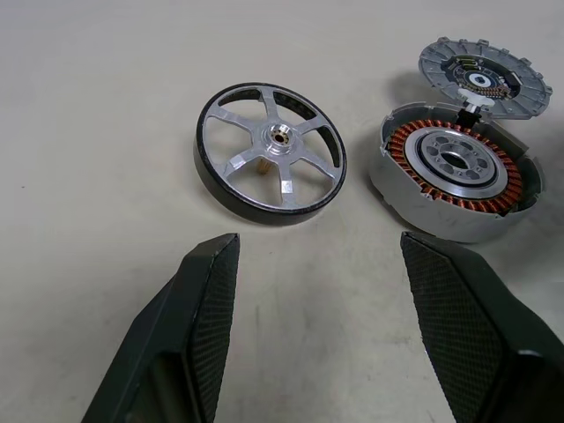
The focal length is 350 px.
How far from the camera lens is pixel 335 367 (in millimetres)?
131

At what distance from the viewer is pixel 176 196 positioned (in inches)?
6.40

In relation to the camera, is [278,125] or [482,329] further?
[278,125]

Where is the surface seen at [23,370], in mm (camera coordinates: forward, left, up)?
(110, 83, -51)

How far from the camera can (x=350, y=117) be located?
0.735 feet

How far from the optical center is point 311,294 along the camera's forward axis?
0.148 m

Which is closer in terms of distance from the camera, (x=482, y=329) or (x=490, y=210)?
(x=482, y=329)

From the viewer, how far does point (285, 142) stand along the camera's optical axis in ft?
0.558

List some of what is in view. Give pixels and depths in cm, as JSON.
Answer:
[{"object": "spoked rotor", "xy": [270, 157], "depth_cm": 16.5}]

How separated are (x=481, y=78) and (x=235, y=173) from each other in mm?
181

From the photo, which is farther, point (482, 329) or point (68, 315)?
point (68, 315)

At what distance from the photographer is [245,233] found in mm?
162

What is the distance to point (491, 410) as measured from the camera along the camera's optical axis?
61mm

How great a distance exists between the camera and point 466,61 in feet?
0.789

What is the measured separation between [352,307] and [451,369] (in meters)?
0.074

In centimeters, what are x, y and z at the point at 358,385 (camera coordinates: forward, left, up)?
(12.8, -2.8, -6.4)

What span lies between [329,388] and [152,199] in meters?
0.109

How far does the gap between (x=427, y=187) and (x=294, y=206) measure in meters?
0.070
